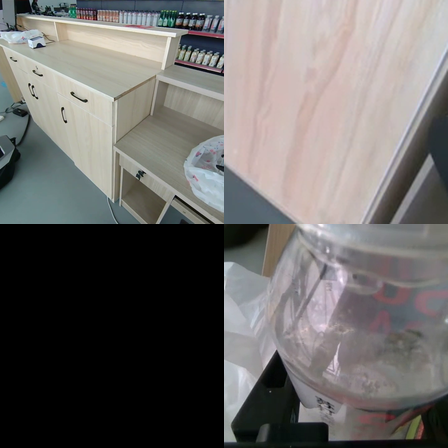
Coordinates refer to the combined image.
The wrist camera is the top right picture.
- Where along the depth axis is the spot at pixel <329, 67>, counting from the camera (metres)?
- 0.759m
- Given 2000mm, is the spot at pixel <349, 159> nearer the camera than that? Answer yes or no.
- yes
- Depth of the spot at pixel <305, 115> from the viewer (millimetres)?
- 841mm
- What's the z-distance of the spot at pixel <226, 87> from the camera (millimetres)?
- 926mm
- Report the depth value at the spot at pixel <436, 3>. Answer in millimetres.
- 627mm
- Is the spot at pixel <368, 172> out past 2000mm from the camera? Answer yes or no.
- no
